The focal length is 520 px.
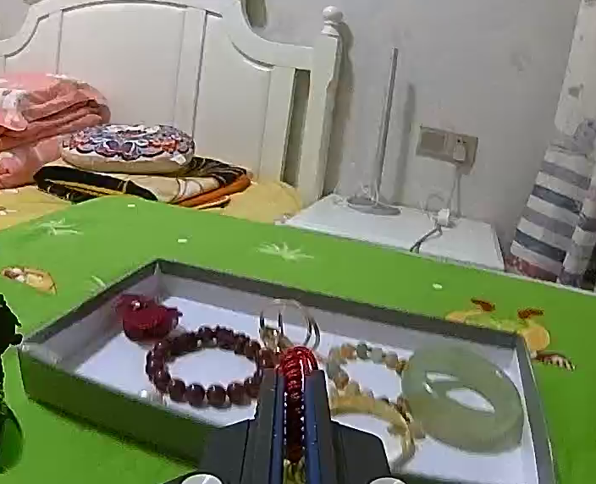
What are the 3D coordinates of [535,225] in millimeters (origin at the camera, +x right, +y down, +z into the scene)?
(562, -42, 1151)

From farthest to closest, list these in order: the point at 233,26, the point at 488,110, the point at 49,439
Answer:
the point at 233,26 > the point at 488,110 > the point at 49,439

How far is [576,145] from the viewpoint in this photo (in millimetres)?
1070

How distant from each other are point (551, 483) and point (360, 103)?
4.632ft

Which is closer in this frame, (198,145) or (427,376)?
(427,376)

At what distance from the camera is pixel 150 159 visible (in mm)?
1265

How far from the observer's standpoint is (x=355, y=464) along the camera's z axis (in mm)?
89

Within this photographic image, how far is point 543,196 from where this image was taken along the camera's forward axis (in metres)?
1.14

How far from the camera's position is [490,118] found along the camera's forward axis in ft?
4.64

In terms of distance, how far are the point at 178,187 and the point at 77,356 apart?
100.7cm

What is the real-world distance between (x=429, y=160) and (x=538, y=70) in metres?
0.43

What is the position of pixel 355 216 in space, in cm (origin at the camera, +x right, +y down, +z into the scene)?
(15.0, -6.8, 136.7)

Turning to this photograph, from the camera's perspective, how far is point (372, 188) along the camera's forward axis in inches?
61.23

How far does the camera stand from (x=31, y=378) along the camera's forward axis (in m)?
0.26

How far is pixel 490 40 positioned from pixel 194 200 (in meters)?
0.94

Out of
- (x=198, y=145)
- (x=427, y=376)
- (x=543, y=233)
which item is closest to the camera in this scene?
(x=427, y=376)

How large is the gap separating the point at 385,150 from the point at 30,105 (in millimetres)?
1072

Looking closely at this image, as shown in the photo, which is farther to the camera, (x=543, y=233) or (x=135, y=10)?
(x=135, y=10)

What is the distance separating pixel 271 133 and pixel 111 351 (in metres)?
1.32

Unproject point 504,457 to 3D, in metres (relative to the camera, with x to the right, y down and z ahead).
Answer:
(0.119, 0.123, 0.265)

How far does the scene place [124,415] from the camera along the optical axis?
0.805ft

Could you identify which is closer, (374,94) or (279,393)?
(279,393)

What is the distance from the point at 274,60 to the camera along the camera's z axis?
1517 mm
